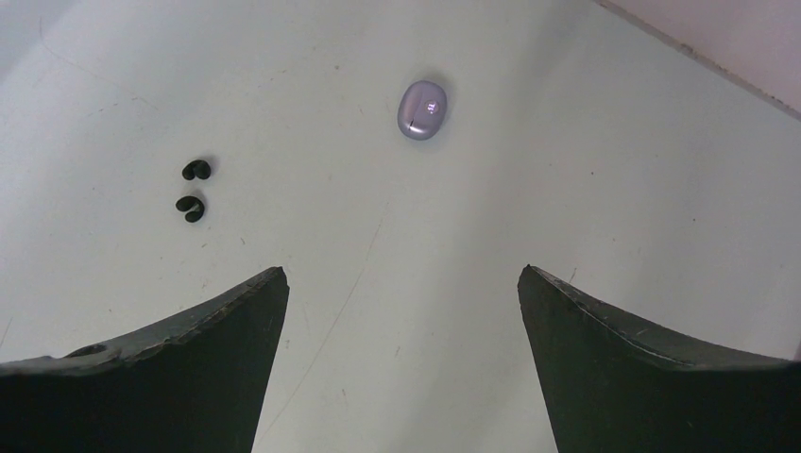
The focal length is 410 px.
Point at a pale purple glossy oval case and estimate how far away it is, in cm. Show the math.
Position in the image: (424, 103)
Edges: (413, 137), (431, 82)
Size in the image = √((431 - 413)² + (137 - 82)²) = 58 px
Real size ≈ 6.2 cm
Distance = focal length × real size / size in the image = 410 × 6.2 / 58 = 43.8 cm
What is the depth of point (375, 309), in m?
0.400
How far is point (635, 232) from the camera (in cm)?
43.4
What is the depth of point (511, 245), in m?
0.422
